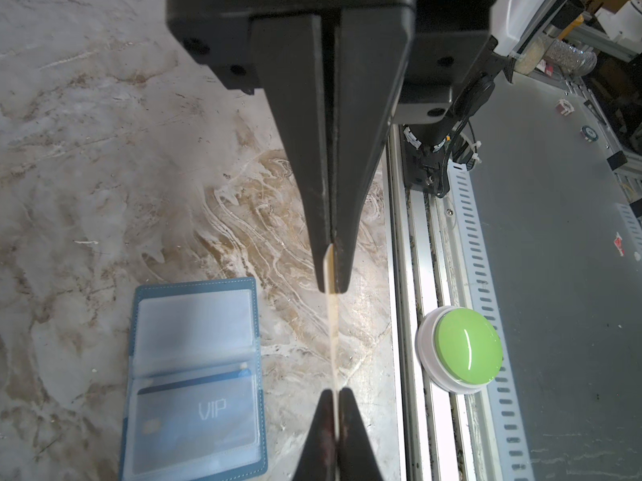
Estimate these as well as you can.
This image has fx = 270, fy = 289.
So is the blue VIP card located at x=205, y=410 further from the camera than 500 mm, would you say?

no

Compute the depth of the spot at pixel x=288, y=425 in camera coordinates. Report lengths in mm.

approx. 235 mm

Depth of the spot at pixel x=450, y=142 from the viewer? Report lengths in mm.

approx. 398 mm

Would you say the spot at pixel x=143, y=256 lies more than 150 mm from where the camera is?

yes

